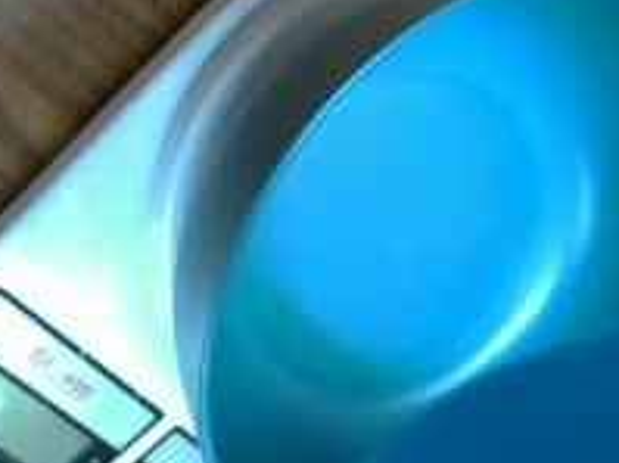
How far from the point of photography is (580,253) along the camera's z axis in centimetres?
30.4

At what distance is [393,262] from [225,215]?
3.35 inches

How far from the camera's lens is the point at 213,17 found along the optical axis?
0.260 metres

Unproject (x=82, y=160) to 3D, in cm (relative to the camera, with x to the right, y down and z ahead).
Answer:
(-5.8, -1.8, 25.6)

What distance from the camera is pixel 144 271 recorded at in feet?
0.892

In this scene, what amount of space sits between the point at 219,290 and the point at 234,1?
92 mm

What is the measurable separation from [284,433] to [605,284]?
108 millimetres

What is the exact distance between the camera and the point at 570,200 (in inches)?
11.79

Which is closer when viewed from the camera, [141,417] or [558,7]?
[558,7]

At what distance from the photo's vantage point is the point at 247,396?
254 mm

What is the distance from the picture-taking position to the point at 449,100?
277mm

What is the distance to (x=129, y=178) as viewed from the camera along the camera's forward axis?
0.857 ft

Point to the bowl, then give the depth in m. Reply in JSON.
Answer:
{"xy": [511, 231], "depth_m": 0.303}

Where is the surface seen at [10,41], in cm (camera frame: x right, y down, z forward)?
(-7.6, -4.8, 25.8)

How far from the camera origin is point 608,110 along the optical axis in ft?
0.911

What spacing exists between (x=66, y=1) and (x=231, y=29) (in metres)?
0.043
